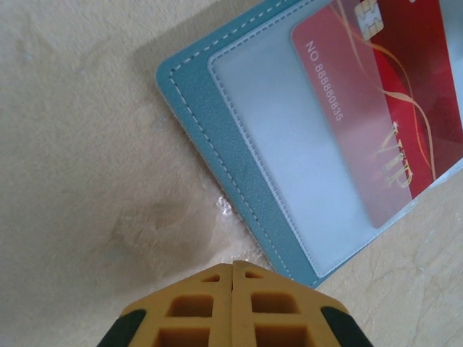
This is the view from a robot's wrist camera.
If the teal wallet near <239, 90> were turned to face the red credit card near <385, 95>, would it be facing to the right or left in the photo?
Answer: right
In this photo, which way should my eyes move to go from the teal wallet near <239, 90> to the red credit card near <385, 95>, right or left?
Answer: right
